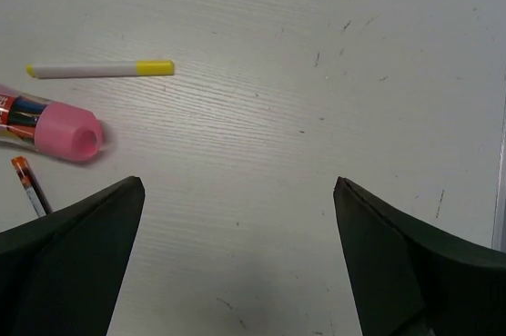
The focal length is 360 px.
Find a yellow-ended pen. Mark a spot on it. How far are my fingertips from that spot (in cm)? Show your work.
Where the fingertips would meet: at (238, 185), depth ≈ 14.9 cm
Yellow-ended pen: at (132, 68), depth ≈ 30.8 cm
Ahead = object depth - fingertip depth = 30.8 - 14.9 = 15.9 cm
Right of the fingertips ≈ -9.8 cm
Down from the fingertips ≈ -8.4 cm
Total distance = √(ahead² + right² + down²) = √(15.9² + (-9.8)² + (-8.4)²) = 20.5 cm
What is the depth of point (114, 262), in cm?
12.0
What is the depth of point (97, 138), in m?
0.281
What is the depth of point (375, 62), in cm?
33.1
